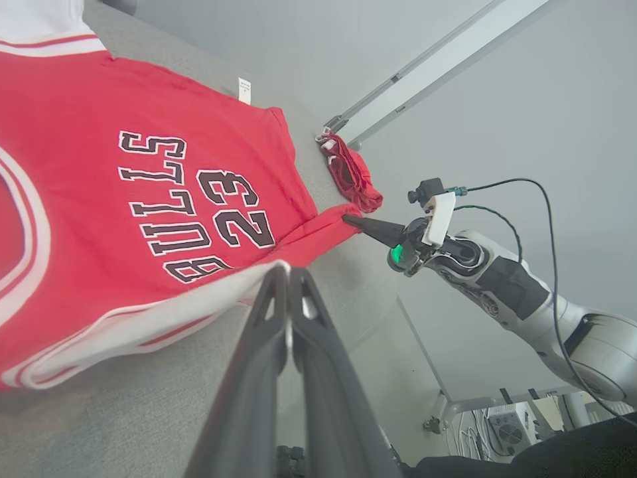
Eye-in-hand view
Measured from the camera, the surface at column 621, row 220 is 996 mm away.
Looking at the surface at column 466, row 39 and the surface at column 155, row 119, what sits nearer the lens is the surface at column 155, row 119.
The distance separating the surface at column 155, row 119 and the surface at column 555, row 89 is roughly 1192 mm.
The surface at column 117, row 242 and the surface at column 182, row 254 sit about 51 mm from each other.
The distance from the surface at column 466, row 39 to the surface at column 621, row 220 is 750 mm.
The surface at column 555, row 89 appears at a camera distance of 1035 mm.
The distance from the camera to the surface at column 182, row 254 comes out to 257 mm.
